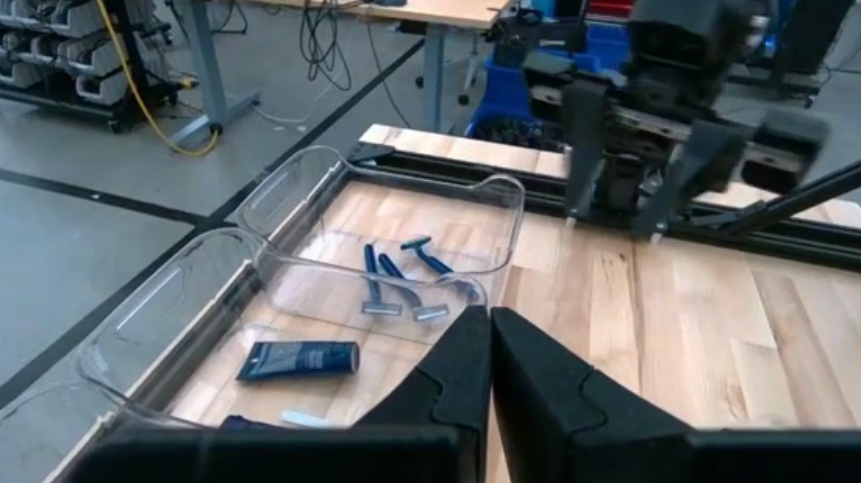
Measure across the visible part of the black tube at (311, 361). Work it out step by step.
Physical span ≈ 10.3 cm
Opposite edges: (246, 361), (358, 361)
Span in pixels = 358 − 246 = 112 px
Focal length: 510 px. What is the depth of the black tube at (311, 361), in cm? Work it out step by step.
Depth = focal length × physical span ÷ span in pixels = 510 × 10.3 ÷ 112 = 46.9 cm
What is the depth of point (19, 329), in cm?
154.5
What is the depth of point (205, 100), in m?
2.60
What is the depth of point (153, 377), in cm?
40.3
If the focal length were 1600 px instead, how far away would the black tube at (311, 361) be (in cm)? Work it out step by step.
Depth = focal length × physical span ÷ span in pixels = 1600 × 10.3 ÷ 112 = 147.1 cm
